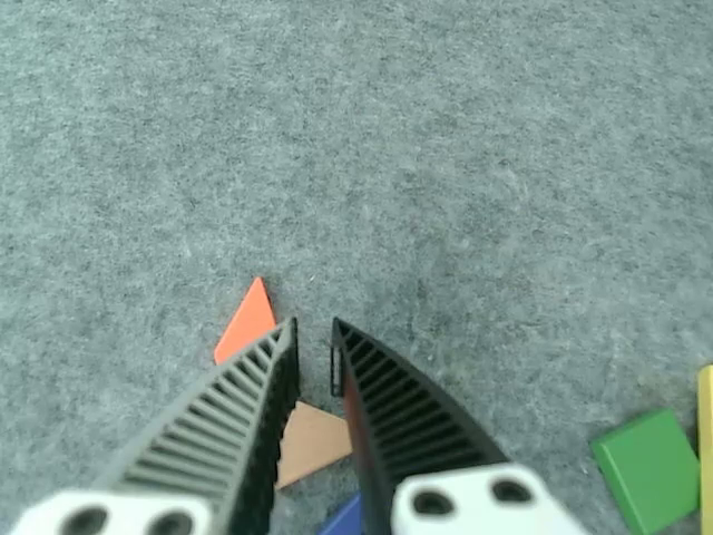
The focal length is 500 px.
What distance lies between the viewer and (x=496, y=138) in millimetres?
249

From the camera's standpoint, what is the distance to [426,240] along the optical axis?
0.222 m

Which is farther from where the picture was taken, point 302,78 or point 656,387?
point 302,78

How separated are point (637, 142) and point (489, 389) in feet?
0.518

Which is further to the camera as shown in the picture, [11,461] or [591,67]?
[591,67]

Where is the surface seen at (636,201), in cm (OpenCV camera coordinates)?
(13.7, -3.3, 24.6)

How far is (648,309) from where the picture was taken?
22.4 centimetres

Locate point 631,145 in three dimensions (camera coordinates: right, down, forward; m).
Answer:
(0.142, -0.063, 0.259)

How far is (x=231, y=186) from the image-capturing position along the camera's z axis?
0.220 meters

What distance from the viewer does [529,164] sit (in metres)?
0.246

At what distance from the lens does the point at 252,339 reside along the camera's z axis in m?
0.186

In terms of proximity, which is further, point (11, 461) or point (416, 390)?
point (11, 461)

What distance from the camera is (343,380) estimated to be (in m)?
0.121

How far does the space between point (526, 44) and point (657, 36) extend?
8.6 cm

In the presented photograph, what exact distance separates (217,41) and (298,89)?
0.157 feet

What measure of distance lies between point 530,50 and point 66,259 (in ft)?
0.823

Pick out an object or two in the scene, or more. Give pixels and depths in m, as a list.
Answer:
- orange triangle (248,324): 0.187 m

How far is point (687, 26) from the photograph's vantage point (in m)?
0.302
